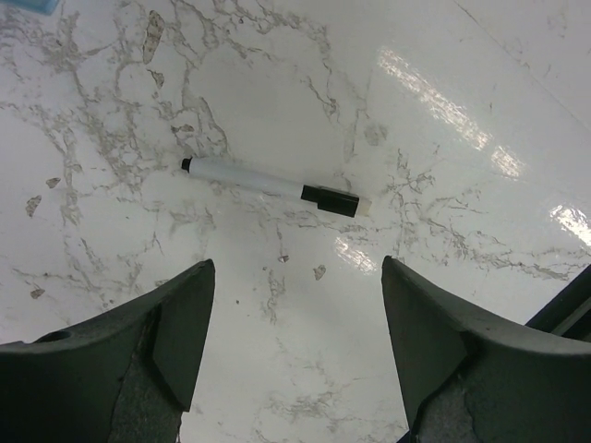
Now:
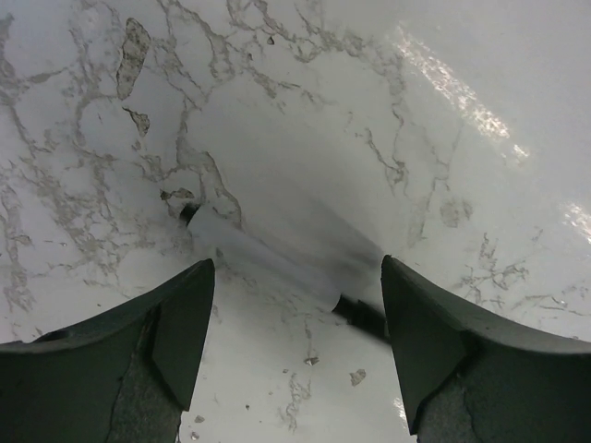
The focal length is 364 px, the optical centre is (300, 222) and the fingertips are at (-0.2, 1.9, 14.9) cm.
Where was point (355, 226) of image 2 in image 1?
[307, 147]
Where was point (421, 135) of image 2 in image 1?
[344, 79]
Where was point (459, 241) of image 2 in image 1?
[381, 156]
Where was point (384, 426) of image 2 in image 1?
[342, 318]
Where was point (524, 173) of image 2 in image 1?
[419, 103]
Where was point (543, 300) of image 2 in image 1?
[449, 201]
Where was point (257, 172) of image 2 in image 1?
[236, 110]
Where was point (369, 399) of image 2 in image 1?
[329, 292]
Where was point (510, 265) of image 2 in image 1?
[420, 173]
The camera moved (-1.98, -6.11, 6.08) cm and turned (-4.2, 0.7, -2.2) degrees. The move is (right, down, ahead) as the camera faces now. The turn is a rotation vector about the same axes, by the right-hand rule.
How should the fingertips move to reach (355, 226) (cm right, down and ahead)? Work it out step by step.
In image 1: (307, 147)
Lens distortion: small
Corrected for the turn = (307, 147) rotated by (4.2, -0.7, 2.2) degrees = (306, 119)
Disparity in y = 119 - 226 = -107 px
Pixels from centre = 119 - 222 = -103 px
Depth = (focal length * move down - pixels from centre * move ahead) / disparity = (364 * (-6.11) - (-103) * 6.08) / (-107) = (-2224.04 - (-626.24)) / (-107) = -1597.8 / (-107) = 14.9 cm
Right of the camera = (x - centre x) * depth / focal length = (355 - 300) * 14.9 / 364 = 2.3 cm
Down from the camera = (y - centre y) * depth / focal length = (226 - 222) * 14.9 / 364 = 0.2 cm
Offset = (right, down, depth) - fingertips = (2.3, 0.2, 14.9) - (-0.2, 1.9, 14.9) = (2.5, -1.7, 0.0) cm
Would closing now pinch that exact spot? maybe
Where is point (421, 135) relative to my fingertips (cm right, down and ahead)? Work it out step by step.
In image 1: (344, 79)
Lens distortion: small
Corrected for the turn = (344, 79) rotated by (4.2, -0.7, 2.2) degrees = (347, 49)
Disparity in y = 49 - 135 = -86 px
Pixels from centre = 49 - 222 = -173 px
Depth = (focal length * move down - pixels from centre * move ahead) / disparity = (364 * (-6.11) - (-173) * 6.08) / (-86) = (-2224.04 - (-1051.84)) / (-86) = -1172.2 / (-86) = 13.6 cm
Right of the camera = (x - centre x) * depth / focal length = (421 - 300) * 13.6 / 364 = 4.5 cm
Down from the camera = (y - centre y) * depth / focal length = (135 - 222) * 13.6 / 364 = -3.3 cm
Offset = (right, down, depth) - fingertips = (4.5, -3.3, 13.6) - (-0.2, 1.9, 14.9) = (4.7, -5.2, -1.3) cm
Would closing now pinch that exact spot? no
